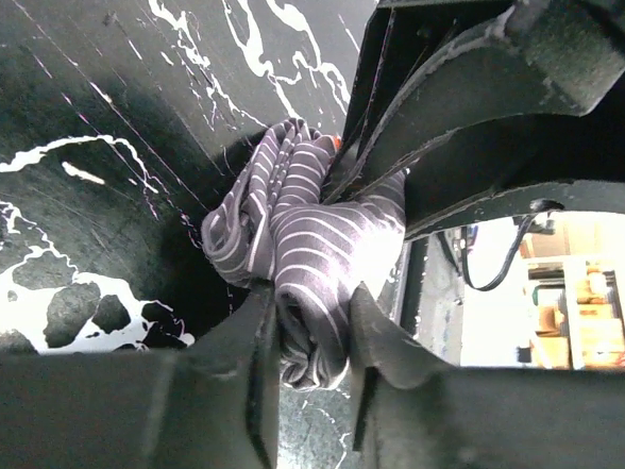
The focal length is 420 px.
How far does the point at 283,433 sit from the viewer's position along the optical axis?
0.546 ft

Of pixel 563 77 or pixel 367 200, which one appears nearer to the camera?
pixel 563 77

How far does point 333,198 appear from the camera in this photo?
0.146 metres

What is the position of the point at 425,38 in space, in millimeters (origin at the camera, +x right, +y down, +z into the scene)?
(35, -60, 125)

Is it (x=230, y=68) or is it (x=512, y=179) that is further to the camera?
(x=230, y=68)

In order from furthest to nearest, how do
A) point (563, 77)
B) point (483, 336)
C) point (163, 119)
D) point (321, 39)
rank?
1. point (483, 336)
2. point (321, 39)
3. point (163, 119)
4. point (563, 77)

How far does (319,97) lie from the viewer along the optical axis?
0.728 ft

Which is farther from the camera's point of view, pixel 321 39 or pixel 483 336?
pixel 483 336

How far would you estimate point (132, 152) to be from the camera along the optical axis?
122mm

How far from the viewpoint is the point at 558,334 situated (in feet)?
11.362

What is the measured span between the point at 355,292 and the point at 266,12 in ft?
0.457

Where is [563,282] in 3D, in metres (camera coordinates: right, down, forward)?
(2.304, 0.439, 3.703)

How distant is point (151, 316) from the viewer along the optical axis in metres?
0.121

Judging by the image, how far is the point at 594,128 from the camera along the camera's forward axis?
0.101 m

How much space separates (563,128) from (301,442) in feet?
0.502

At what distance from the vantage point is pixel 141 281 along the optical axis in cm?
12.0

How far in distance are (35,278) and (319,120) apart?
6.16 inches

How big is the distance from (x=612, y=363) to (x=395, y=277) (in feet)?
12.560

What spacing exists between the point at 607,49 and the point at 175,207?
4.56 inches

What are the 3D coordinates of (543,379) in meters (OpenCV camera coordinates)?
(0.019, 0.012, 0.033)

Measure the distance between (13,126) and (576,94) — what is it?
11.6cm

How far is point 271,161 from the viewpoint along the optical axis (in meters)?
0.157

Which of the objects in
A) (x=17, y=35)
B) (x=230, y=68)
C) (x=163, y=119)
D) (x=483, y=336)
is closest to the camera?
(x=17, y=35)
